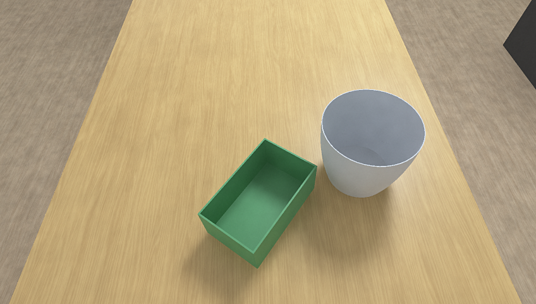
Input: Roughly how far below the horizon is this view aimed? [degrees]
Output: 54
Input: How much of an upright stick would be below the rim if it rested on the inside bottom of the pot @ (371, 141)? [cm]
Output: 10.8
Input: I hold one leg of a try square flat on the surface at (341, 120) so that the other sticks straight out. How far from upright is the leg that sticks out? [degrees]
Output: 81
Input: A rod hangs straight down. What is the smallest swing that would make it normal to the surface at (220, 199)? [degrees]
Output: 90
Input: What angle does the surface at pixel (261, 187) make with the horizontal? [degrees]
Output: 0
